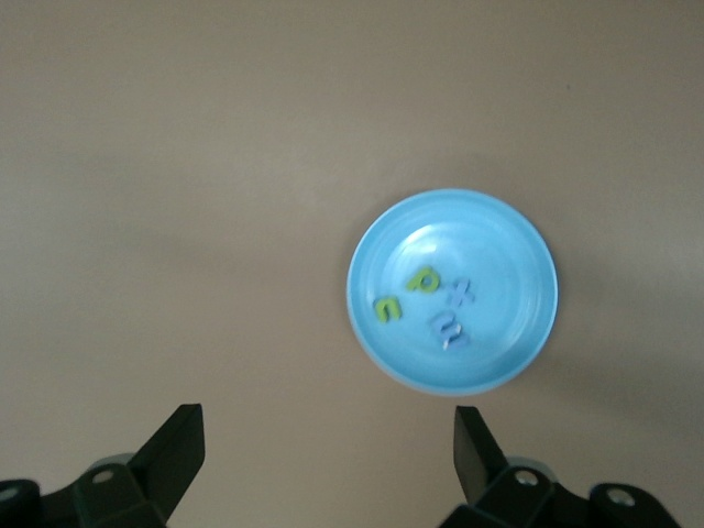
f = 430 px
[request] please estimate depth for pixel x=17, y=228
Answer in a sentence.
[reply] Pixel x=17, y=228 lies at roughly 565mm from the camera.
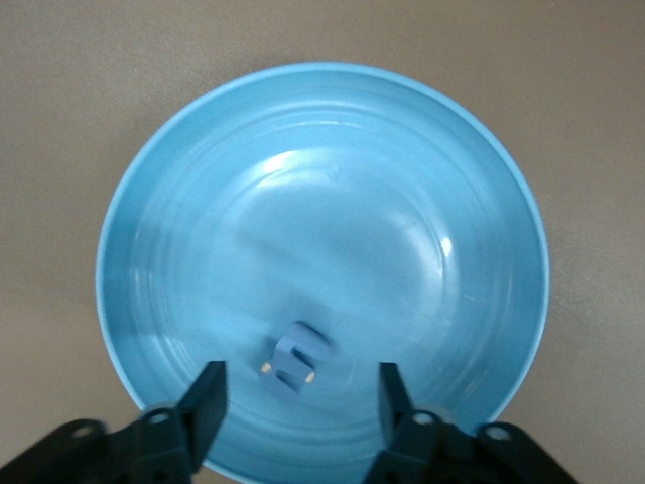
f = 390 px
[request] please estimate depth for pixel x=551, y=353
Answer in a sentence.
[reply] Pixel x=551, y=353 lies at roughly 210mm from the camera.
